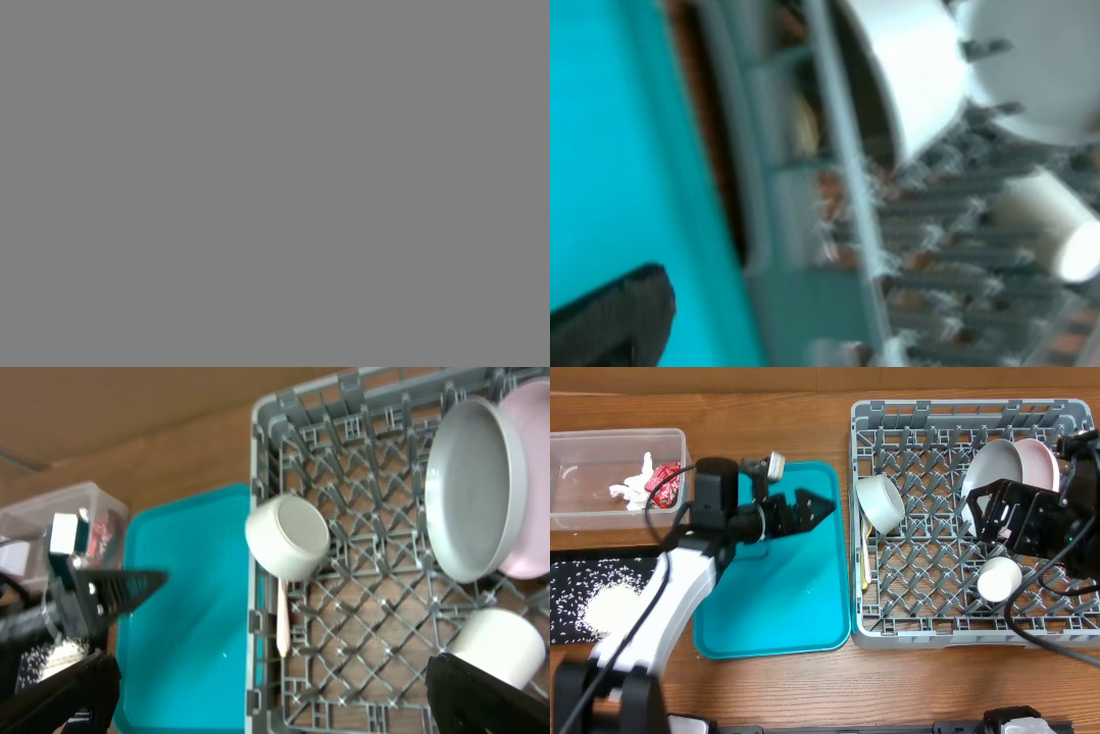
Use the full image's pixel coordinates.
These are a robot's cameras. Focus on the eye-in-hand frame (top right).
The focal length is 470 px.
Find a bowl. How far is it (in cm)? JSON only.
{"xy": [894, 52], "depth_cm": 20.1}
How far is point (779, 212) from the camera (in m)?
0.235
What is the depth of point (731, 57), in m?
0.239
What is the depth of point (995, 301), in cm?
41.4
